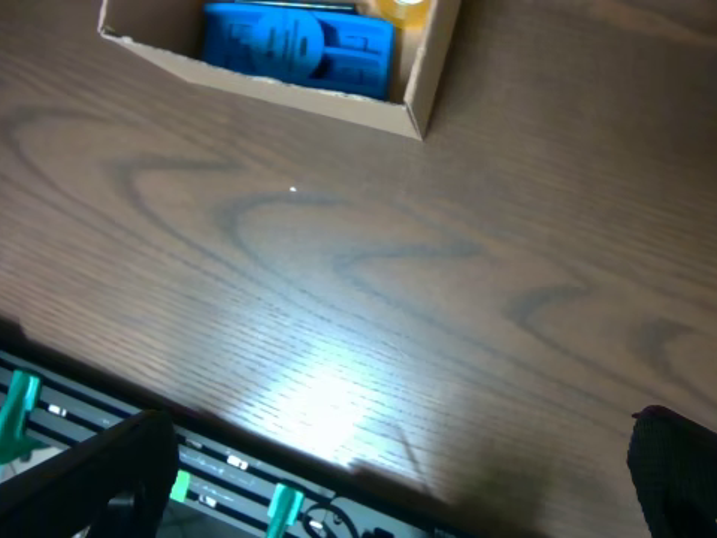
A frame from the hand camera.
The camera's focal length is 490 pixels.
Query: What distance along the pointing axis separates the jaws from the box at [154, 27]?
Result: Approx. 28cm.
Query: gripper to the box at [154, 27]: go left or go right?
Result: Easy: left.
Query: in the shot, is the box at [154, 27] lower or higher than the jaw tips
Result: In the shot, the box at [154, 27] appears higher than the jaw tips.
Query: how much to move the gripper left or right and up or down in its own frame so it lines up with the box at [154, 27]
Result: It's 16cm to the left and 8cm up.
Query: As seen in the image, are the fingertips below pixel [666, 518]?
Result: No.
